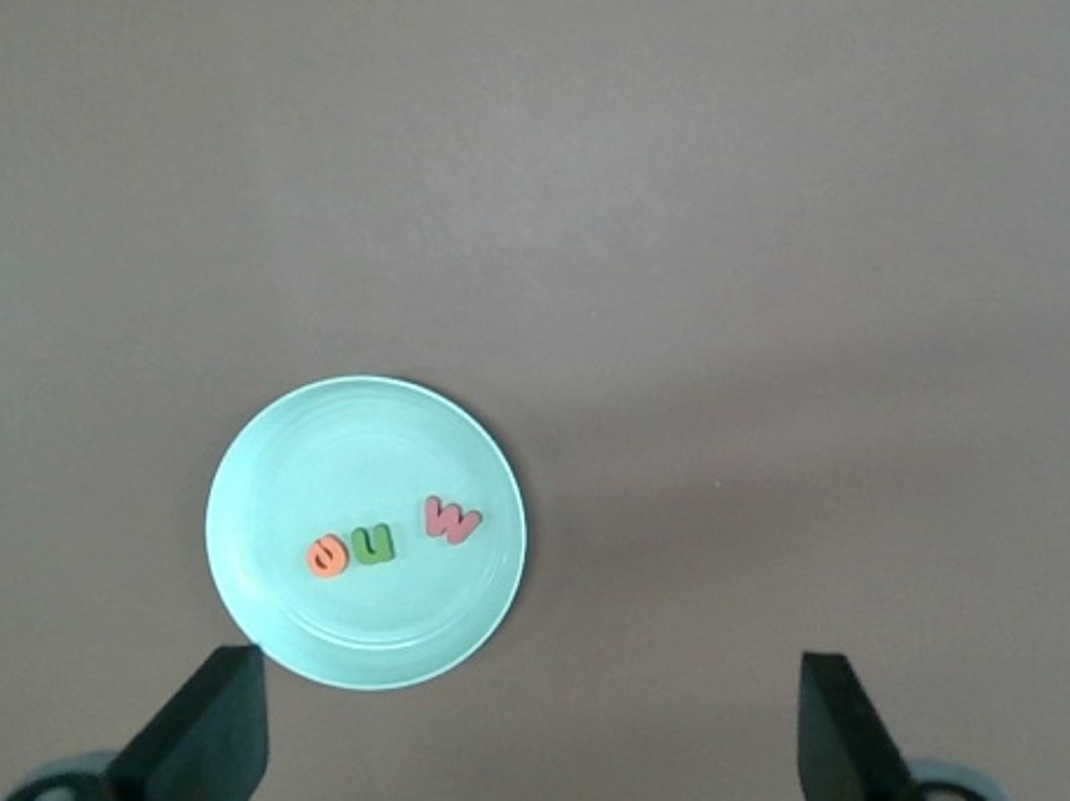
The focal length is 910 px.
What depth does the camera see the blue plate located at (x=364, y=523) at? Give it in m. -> Approximately 0.581 m.
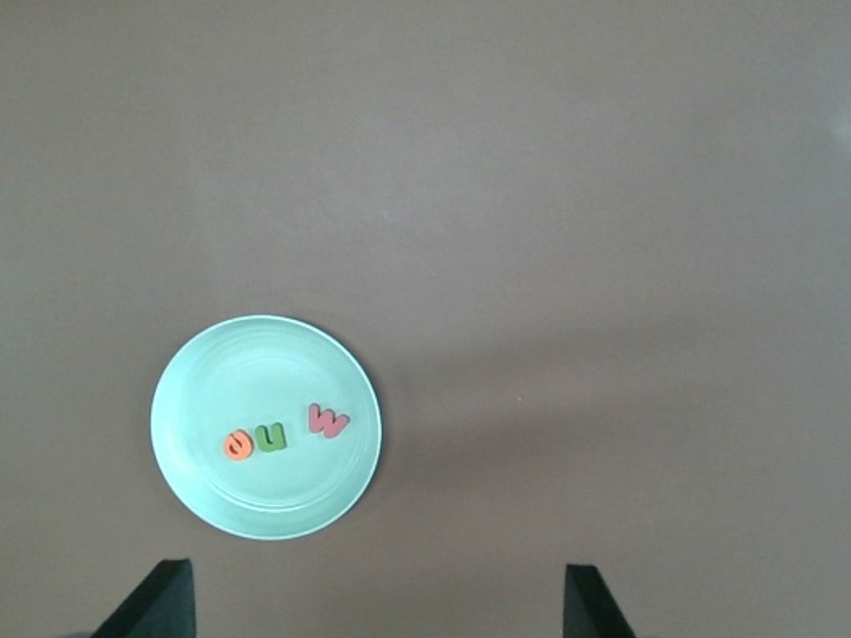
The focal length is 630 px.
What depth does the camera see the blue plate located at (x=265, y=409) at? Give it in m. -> Approximately 0.559 m.
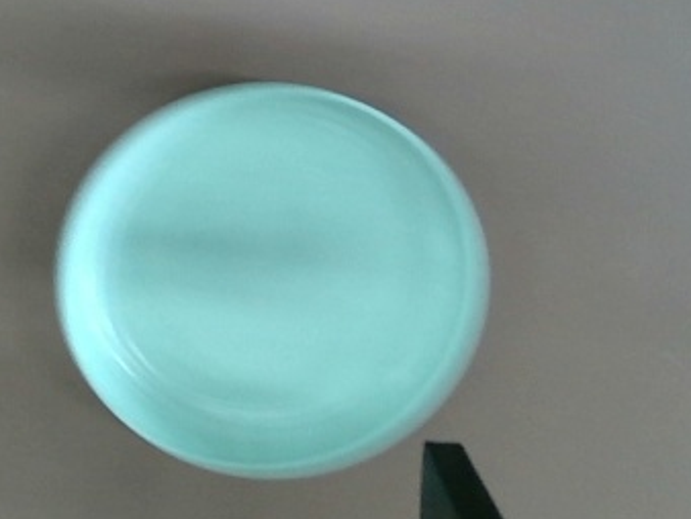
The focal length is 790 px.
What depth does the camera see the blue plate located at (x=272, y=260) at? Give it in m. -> Approximately 0.391 m.
